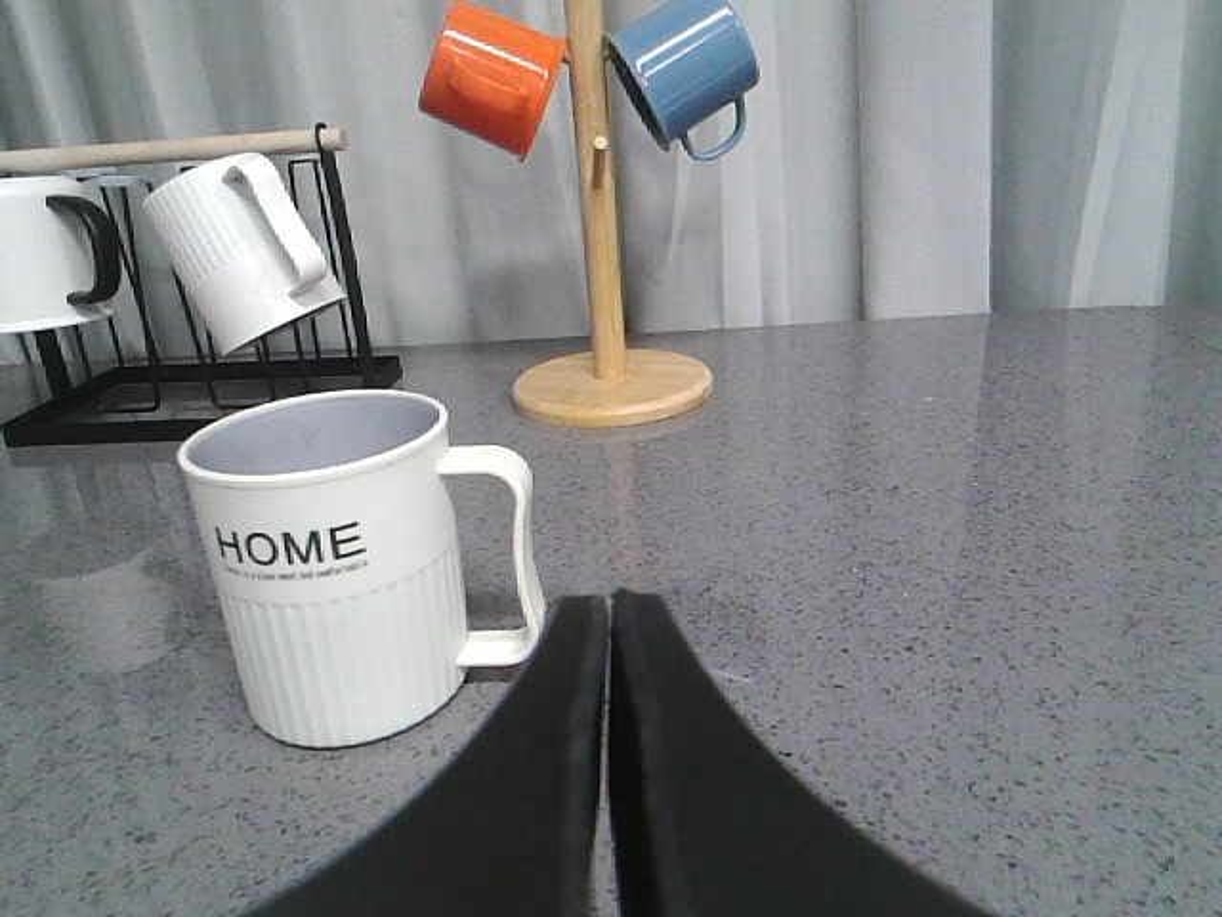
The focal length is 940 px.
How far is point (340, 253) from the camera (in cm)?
63.8
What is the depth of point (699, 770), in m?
0.075
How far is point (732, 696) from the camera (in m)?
0.316
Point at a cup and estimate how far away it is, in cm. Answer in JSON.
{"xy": [342, 566], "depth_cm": 28.1}
